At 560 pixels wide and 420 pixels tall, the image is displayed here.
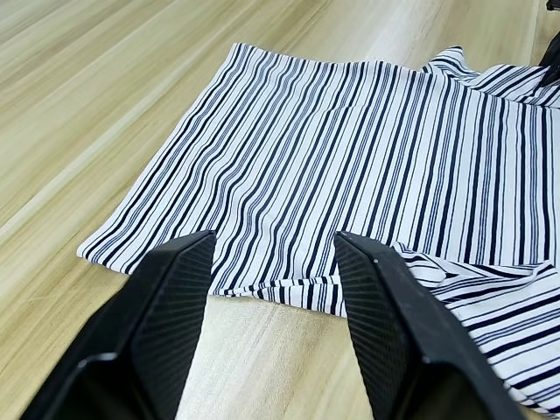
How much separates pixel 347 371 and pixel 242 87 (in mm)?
302

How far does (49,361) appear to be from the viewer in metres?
0.183

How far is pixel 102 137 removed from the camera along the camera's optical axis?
11.16 inches

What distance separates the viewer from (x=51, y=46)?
381 mm

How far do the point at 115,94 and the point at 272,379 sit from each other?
35.1 cm

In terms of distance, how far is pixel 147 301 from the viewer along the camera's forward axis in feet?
0.192

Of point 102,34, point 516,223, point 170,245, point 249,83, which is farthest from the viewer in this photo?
point 102,34

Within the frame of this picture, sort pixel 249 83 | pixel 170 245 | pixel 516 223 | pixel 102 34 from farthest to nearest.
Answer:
pixel 102 34, pixel 249 83, pixel 516 223, pixel 170 245

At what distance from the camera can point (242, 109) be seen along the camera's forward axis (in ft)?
0.958

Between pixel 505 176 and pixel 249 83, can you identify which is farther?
pixel 249 83

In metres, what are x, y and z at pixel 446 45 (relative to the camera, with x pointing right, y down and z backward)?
(0.200, -0.219, -0.323)

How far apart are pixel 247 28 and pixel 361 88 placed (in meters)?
0.198

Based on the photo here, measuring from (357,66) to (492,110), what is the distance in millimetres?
150

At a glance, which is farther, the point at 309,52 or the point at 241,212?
the point at 309,52

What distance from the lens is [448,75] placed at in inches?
11.59

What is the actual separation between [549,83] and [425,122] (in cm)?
14.4

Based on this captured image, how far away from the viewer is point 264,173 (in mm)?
249

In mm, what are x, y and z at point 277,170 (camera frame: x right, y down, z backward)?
(-5, -52, -249)

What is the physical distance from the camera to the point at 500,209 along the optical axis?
0.214 meters

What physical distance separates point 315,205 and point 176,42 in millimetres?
319

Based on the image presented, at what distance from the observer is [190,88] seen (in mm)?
314

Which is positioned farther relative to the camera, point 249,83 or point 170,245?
point 249,83

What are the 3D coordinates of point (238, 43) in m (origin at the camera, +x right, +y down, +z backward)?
(-0.059, -0.241, -0.351)
